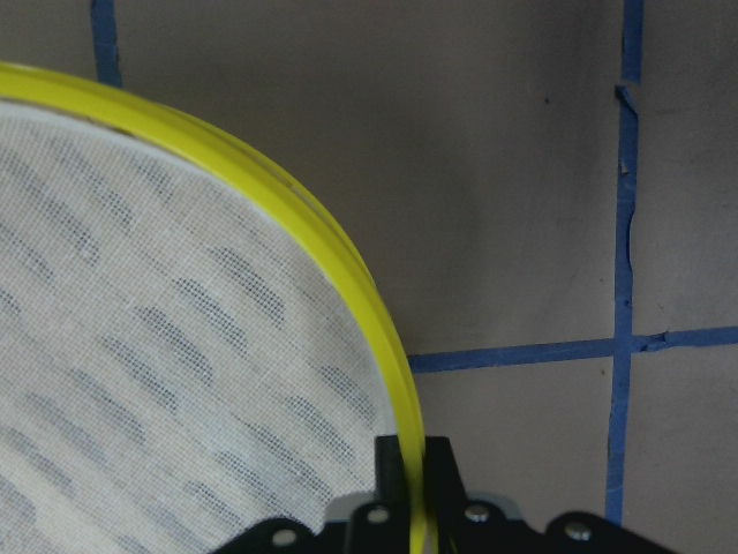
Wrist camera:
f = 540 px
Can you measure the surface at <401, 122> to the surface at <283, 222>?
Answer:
The surface at <401, 122> and the surface at <283, 222> are 14.3 centimeters apart.
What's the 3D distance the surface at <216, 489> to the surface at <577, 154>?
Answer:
The real-world distance between the surface at <216, 489> and the surface at <577, 154> is approximately 21.6 centimeters.
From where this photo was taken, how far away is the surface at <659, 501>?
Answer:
The camera is separated from the surface at <659, 501> by 30.3 centimeters.
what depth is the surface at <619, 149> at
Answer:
The distance between the camera and the surface at <619, 149> comes out to 26.3 centimeters.
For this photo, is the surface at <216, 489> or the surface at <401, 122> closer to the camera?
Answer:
Between the surface at <216, 489> and the surface at <401, 122>, the lens is nearest to the surface at <216, 489>.
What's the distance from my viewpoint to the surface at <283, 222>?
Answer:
Measured from the camera, the surface at <283, 222> is 12.3 centimeters away.
